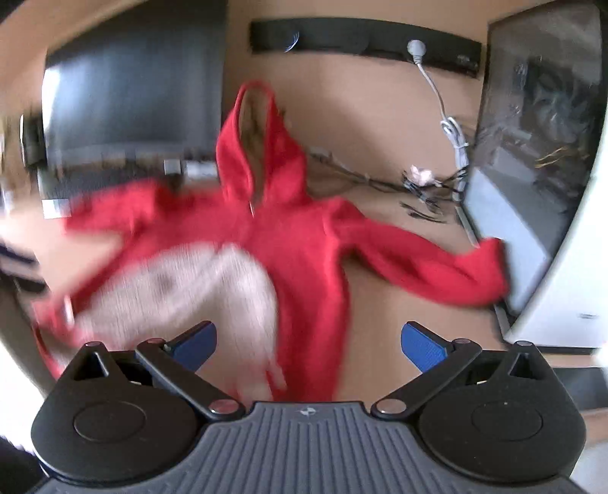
The direct distance between the surface at column 494, row 128 and the surface at column 333, row 259 works out to 14.0 inches.
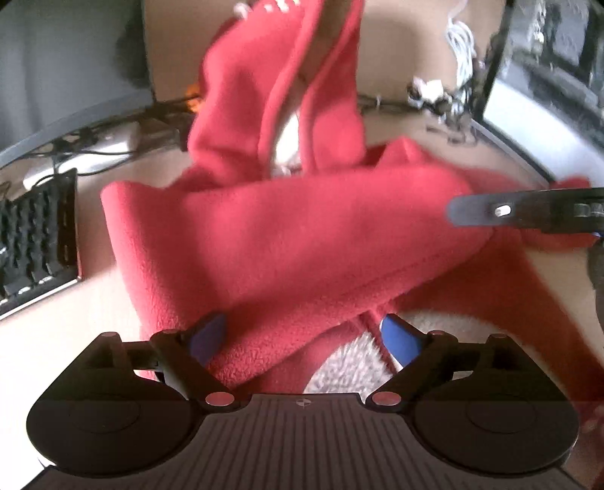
The direct distance between the surface at column 450, row 100 and the surface at column 242, row 324 works out to 18.4 inches.
